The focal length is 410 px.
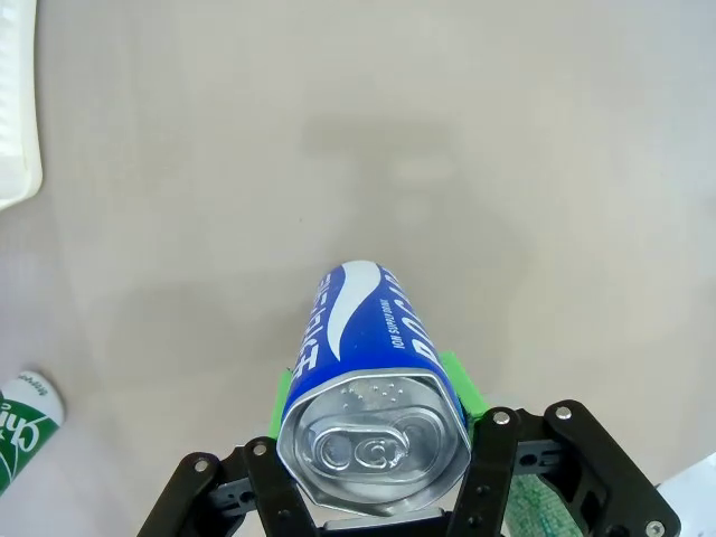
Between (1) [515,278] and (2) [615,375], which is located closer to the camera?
(1) [515,278]

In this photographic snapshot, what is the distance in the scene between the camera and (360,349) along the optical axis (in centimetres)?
11.8

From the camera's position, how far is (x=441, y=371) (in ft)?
0.364

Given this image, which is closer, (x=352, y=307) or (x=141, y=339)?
(x=352, y=307)

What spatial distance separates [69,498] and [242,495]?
12.31 inches

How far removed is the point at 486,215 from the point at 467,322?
65 millimetres

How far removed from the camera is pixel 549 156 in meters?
0.216

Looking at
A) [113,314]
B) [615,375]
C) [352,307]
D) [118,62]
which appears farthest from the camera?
[615,375]

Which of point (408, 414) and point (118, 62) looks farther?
point (118, 62)

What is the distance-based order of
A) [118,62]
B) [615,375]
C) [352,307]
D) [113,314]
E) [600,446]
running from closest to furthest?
[600,446]
[352,307]
[118,62]
[113,314]
[615,375]

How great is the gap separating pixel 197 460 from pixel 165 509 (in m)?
0.021

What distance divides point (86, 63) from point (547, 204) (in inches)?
11.77

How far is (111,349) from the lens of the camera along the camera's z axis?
232mm

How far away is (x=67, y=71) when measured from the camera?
0.616ft

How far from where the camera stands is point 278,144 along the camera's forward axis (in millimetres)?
208

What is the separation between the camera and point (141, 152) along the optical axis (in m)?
0.205

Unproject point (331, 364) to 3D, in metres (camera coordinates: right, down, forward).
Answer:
(-0.008, 0.025, 0.112)

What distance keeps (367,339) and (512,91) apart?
17.3cm

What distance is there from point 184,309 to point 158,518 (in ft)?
0.517

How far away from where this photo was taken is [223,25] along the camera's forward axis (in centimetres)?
19.0

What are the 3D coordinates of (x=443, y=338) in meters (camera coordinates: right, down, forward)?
(0.051, 0.038, 0.238)

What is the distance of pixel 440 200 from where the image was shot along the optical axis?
220 mm

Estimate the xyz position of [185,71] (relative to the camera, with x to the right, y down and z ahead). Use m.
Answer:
(-0.098, -0.115, 0.195)
